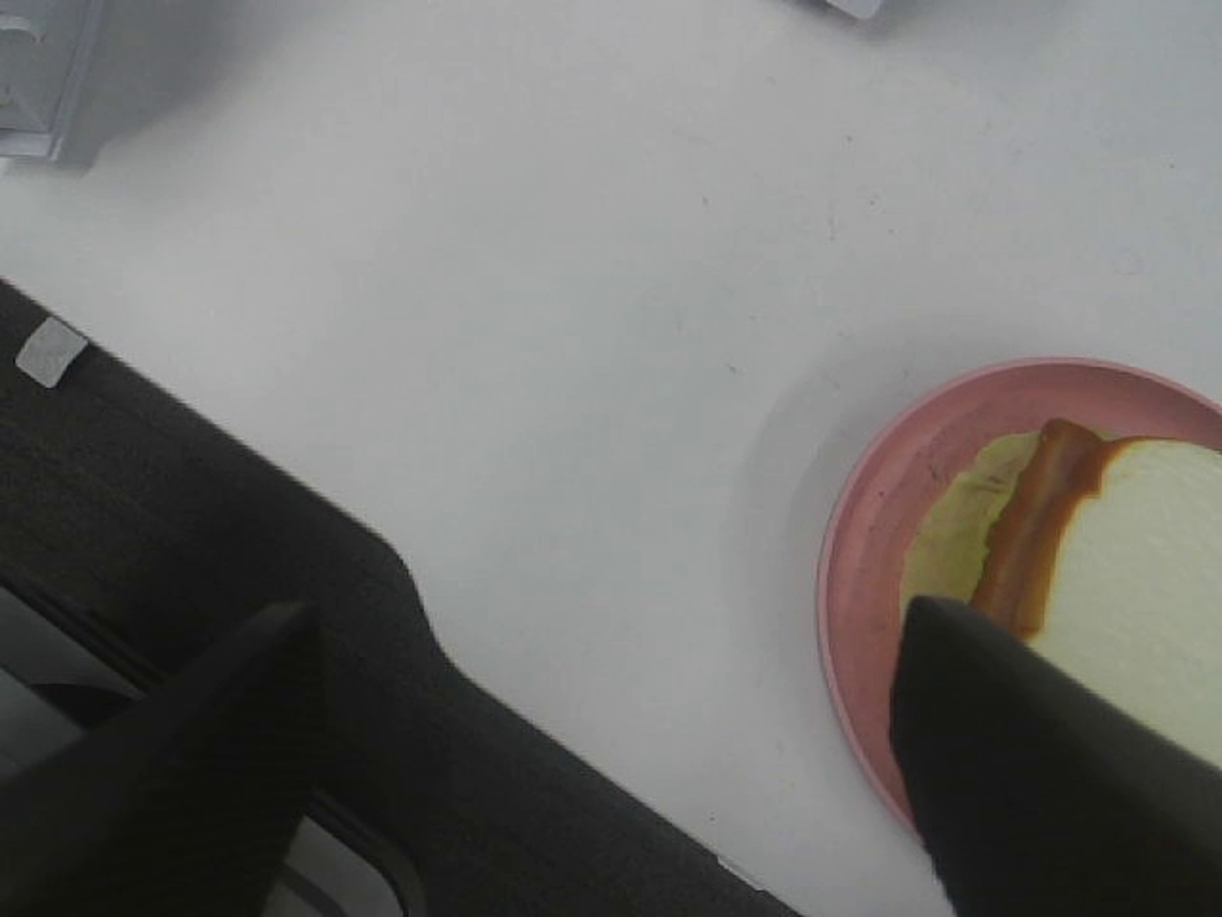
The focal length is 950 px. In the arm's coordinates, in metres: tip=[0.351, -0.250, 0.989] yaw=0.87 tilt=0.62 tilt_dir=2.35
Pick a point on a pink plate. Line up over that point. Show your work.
Pink plate: at (883, 528)
Going straight down, the gripper lands at: (552, 669)
Gap right in the image ≈ 0.124 m
Gap up in the image ≈ 0.051 m
Image right, in the arm's axes = (cos(yaw), sin(yaw)) = (cos(0.87), sin(0.87)) = (0.645, 0.764)
Image up, in the arm's axes = (-sin(yaw), cos(yaw)) = (-0.764, 0.645)
Move = gap right * image right + gap up * image up = 0.124 * (0.645, 0.764) + 0.051 * (-0.764, 0.645) = (0.041, 0.128) m
New position = tip + move = (0.351, -0.250) + (0.041, 0.128) = (0.392, -0.122) m
Length of the move = sqrt(0.041^2 + 0.128^2) = 0.134 m
Lined up before moving (within 0.02 m)? 0.134 >= 0.02, so no
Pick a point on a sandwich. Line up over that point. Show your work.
Sandwich: at (1100, 562)
Going straight down, the gripper lands at: (552, 669)
Gap right in the image ≈ 0.182 m
Gap up in the image ≈ 0.034 m
Image right, in the arm's axes = (cos(yaw), sin(yaw)) = (cos(0.87), sin(0.87)) = (0.645, 0.764)
Image up, in the arm's axes = (-sin(yaw), cos(yaw)) = (-0.764, 0.645)
Move = gap right * image right + gap up * image up = 0.182 * (0.645, 0.764) + 0.034 * (-0.764, 0.645) = (0.091, 0.161) m
New position = tip + move = (0.351, -0.250) + (0.091, 0.161) = (0.442, -0.089) m
Length of the move = sqrt(0.091^2 + 0.161^2) = 0.185 m
Lined up before moving (within 0.02 m)? 0.185 >= 0.02, so no
